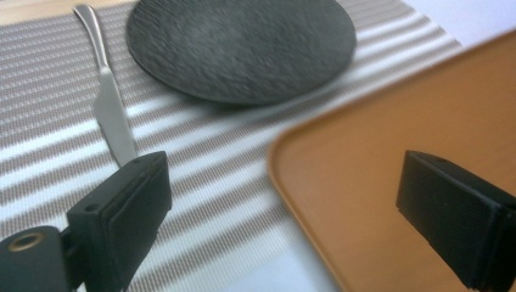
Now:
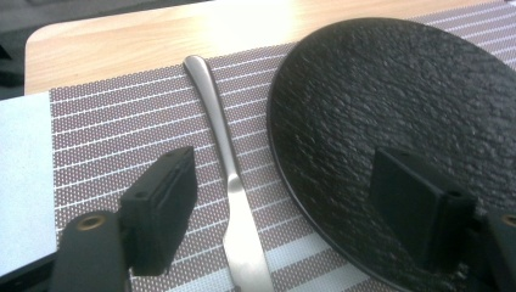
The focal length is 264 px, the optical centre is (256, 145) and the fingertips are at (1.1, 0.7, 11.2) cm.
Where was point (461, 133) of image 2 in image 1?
[283, 30]
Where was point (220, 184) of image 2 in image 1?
[95, 75]
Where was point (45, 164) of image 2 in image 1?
out of view
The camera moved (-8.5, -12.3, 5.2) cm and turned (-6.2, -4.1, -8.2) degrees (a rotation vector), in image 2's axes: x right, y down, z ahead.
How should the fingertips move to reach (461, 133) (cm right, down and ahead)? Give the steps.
Match in image 1: (283, 30)
Lens distortion: small
Corrected for the turn = (283, 30) rotated by (6.2, 4.1, 8.2) degrees = (324, -1)
Disparity in x = 324 - 461 = -137 px
Pixels from centre = 324 - 256 = 68 px
Depth = (focal length × move right - pixels from centre × move ahead) / disparity = (264 × (-8.5) - 68 × 5.2) / (-137) = (-2244 - 353.6) / (-137) = -2597.6 / (-137) = 19.0 cm
Right of the camera = (x - centre x) × depth / focal length = (461 - 256) × 19.0 / 264 = 14.8 cm
Down from the camera = (y - centre y) × depth / focal length = (133 - 145) × 19.0 / 264 = -0.9 cm
From the fingertips = (right, down, depth) - fingertips = (14.8, -0.9, 19.0) - (1.1, 0.7, 11.2) = (13.7, -1.6, 7.8) cm
Between the fingers? no
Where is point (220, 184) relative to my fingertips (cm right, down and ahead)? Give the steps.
Match in image 1: (95, 75)
Lens distortion: small
Corrected for the turn = (95, 75) rotated by (6.2, 4.1, 8.2) degrees = (128, 26)
Disparity in y = 26 - 184 = -158 px
Pixels from centre = 26 - 145 = -119 px
Depth = (focal length × move down - pixels from centre × move ahead) / disparity = (264 × (-12.3) - (-119) × 5.2) / (-158) = (-3247.2 - (-618.8)) / (-158) = -2628.4 / (-158) = 16.6 cm
Right of the camera = (x - centre x) × depth / focal length = (220 - 256) × 16.6 / 264 = -2.3 cm
Down from the camera = (y - centre y) × depth / focal length = (184 - 145) × 16.6 / 264 = 2.5 cm
From the fingertips = (right, down, depth) - fingertips = (-2.3, 2.5, 16.6) - (1.1, 0.7, 11.2) = (-3.4, 1.8, 5.4) cm
Between the fingers? no
